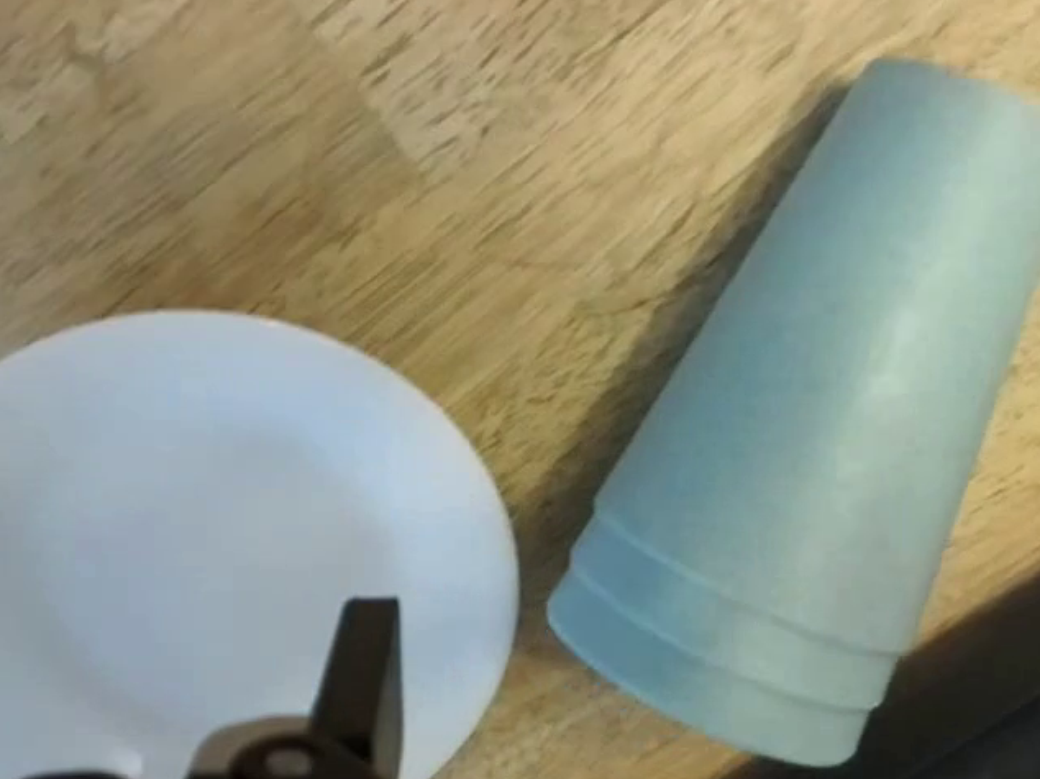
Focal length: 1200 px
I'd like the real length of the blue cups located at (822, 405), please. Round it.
approx. 16 cm
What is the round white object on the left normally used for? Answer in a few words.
Holding or serving food
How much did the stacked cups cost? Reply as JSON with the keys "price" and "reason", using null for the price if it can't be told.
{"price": null, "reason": "The photo doesn't show what the cups cost."}
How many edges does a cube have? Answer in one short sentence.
A cube has twelve edges.
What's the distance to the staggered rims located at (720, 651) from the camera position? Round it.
approx. 28 cm
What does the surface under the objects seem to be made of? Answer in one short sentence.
The surface seems to be made of wood.
